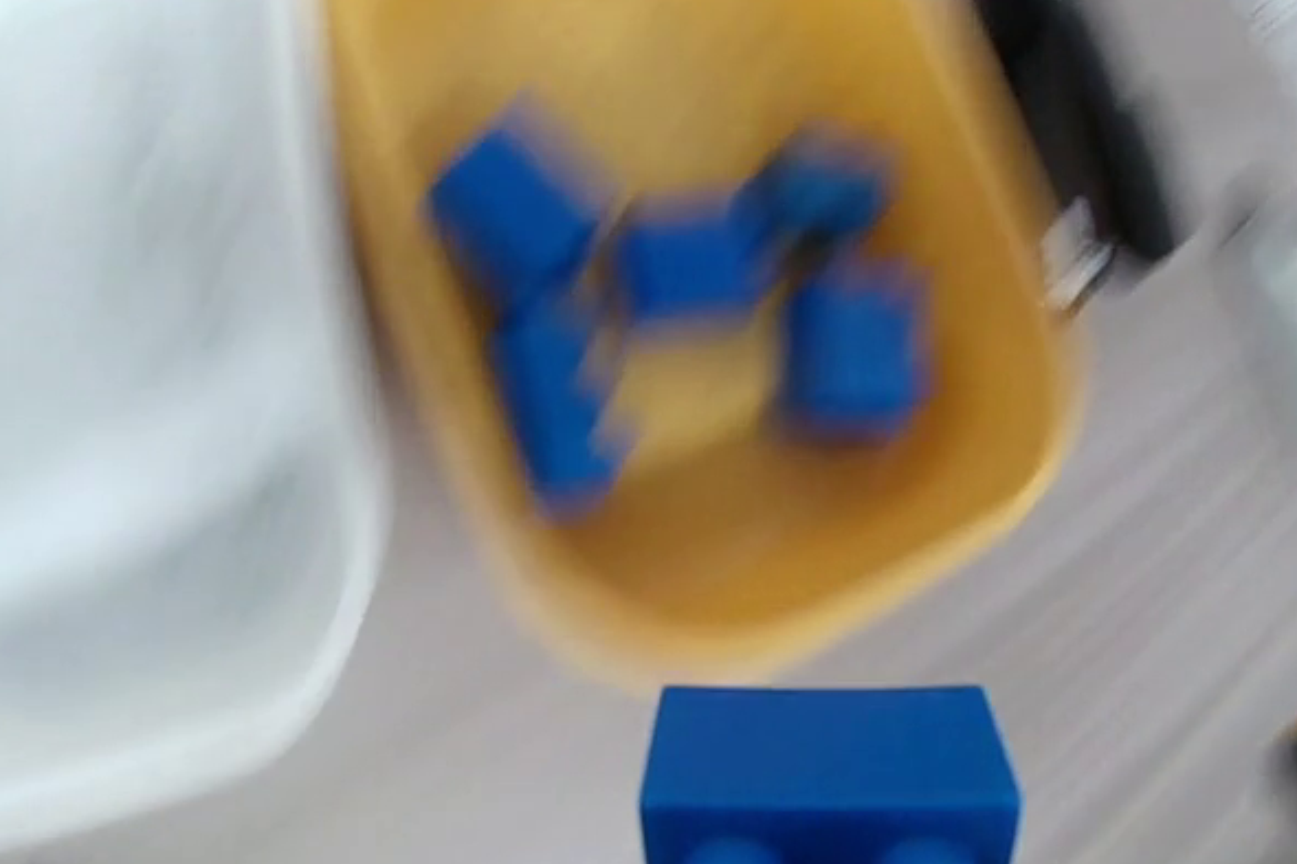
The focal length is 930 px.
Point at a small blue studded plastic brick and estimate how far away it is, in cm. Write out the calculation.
Location: (858, 348)
Edge pixels: (788, 349), (924, 349)
Apparent span = 924 - 788 = 136 px
Real span: about 3.8 cm
Depth = focal length * real span / apparent span = 930 * 3.8 / 136 = 26.0 cm
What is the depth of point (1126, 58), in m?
0.362
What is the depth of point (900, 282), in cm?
25.0
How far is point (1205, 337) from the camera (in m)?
0.373
